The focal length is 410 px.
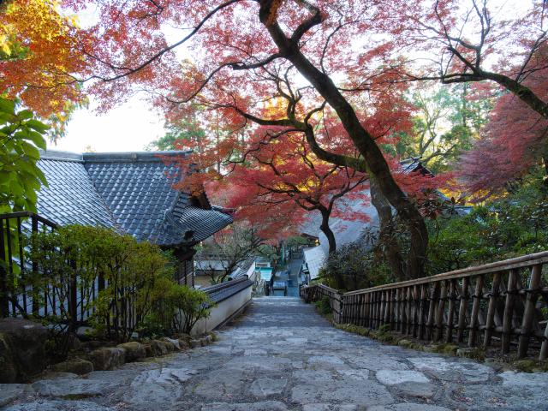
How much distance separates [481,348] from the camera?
408 cm

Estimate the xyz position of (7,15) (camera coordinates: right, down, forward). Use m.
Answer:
(-4.80, -3.41, 7.30)

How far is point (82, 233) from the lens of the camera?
3729mm

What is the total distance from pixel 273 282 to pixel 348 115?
38.2 m

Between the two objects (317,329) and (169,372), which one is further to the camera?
(317,329)

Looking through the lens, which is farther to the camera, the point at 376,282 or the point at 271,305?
the point at 271,305

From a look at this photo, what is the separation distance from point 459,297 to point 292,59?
5.10 metres

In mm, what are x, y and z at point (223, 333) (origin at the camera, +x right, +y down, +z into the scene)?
(-1267, 3183, 10086)

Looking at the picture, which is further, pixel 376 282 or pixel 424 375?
pixel 376 282

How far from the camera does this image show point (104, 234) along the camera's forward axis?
395 cm

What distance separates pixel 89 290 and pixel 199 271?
24.3m

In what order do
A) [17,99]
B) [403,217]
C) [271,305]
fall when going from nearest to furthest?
[403,217]
[17,99]
[271,305]

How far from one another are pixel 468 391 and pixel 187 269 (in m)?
12.3

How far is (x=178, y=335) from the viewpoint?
6.21 metres

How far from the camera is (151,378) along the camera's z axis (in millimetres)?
3189

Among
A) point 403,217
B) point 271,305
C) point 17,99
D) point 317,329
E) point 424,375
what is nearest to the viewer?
point 424,375

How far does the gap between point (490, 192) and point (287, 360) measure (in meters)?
16.8

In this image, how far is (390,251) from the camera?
23.8 feet

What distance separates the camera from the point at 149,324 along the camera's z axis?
579 cm

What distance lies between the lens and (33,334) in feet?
9.78

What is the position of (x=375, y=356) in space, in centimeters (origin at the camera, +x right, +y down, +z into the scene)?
(110, 163, 439)

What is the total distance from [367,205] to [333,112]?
897 cm

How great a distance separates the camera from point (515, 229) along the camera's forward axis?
7961 mm
